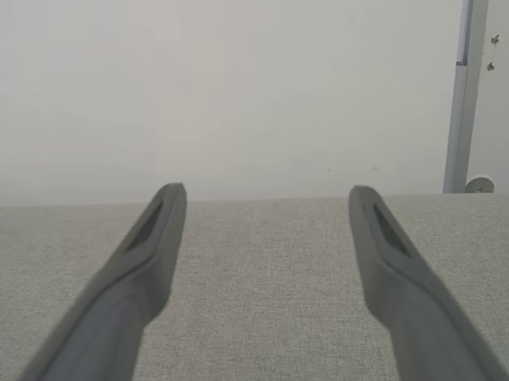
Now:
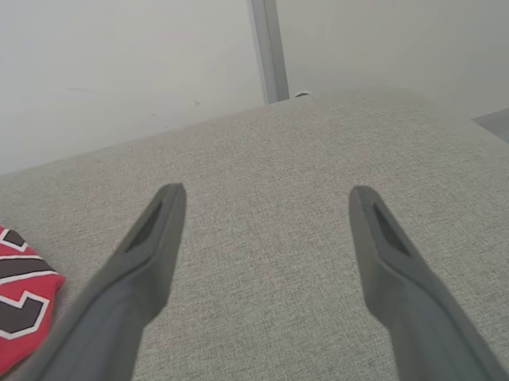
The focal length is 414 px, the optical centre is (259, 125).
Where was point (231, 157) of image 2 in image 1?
[436, 253]
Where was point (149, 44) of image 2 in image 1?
[343, 104]
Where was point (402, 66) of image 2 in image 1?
out of view
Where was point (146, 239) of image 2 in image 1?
on the gripper
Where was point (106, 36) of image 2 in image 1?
[307, 90]
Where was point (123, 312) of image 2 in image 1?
on the gripper
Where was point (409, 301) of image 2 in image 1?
on the gripper
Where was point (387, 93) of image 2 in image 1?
out of view
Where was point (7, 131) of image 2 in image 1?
[199, 156]
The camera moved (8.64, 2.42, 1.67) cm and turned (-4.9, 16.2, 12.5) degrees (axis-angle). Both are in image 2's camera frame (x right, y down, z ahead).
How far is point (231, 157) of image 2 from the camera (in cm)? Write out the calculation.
In image 1: (436, 253)
Lens distortion: small
Corrected for the turn = (436, 253) rotated by (4.9, -16.2, -12.5) degrees = (325, 182)
Disparity in x = 325 - 231 = 94 px
Pixels from centre = 325 - 259 = 66 px
Depth = (focal length * move right - pixels from centre * move ahead) / disparity = (414 * 8.64 - 66 * 1.67) / 94 = (3576.96 - 110.22) / 94 = 3466.74 / 94 = 36.9 cm
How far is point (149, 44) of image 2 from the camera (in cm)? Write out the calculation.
In image 1: (343, 104)
Lens distortion: small
Corrected for the turn = (343, 104) rotated by (4.9, -16.2, -12.5) degrees = (215, 64)
Disparity in x = 215 - 149 = 66 px
Pixels from centre = 215 - 259 = -44 px
Depth = (focal length * move right - pixels from centre * move ahead) / disparity = (414 * 8.64 - (-44) * 1.67) / 66 = (3576.96 - (-73.48)) / 66 = 3650.44 / 66 = 55.3 cm
